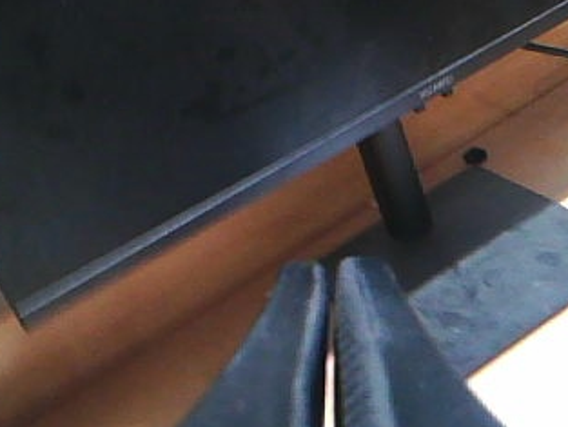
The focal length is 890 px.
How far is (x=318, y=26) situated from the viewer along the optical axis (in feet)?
1.594

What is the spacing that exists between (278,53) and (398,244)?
0.243m

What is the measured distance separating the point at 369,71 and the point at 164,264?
0.823 ft

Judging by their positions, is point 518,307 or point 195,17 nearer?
point 195,17

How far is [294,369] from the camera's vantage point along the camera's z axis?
0.090 metres

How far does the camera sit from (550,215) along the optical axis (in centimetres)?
64.4

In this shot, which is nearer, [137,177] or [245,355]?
[245,355]

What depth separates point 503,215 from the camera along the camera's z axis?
26.09 inches

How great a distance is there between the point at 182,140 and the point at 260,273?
26.3 centimetres

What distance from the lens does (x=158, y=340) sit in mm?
697

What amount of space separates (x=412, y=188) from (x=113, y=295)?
0.763 feet

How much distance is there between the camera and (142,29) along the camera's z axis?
44.5 centimetres

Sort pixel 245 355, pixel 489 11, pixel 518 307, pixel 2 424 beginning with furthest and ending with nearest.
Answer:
1. pixel 2 424
2. pixel 518 307
3. pixel 489 11
4. pixel 245 355

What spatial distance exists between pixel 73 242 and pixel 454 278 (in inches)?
10.89

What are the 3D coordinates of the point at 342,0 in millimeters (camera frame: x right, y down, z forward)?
(32, -118, 488)

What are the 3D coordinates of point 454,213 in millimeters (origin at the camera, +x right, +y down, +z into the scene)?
(130, 0, 686)

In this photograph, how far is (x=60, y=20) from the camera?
0.427 meters

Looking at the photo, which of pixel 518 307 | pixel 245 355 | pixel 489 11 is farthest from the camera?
pixel 518 307

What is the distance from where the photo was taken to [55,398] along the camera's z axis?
0.679 meters

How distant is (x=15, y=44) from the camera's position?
42.2 cm

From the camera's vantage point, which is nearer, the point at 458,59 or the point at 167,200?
the point at 167,200

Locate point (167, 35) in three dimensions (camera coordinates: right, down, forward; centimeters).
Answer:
(-6.0, -9.1, 45.2)

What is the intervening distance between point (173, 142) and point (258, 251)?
0.256 metres
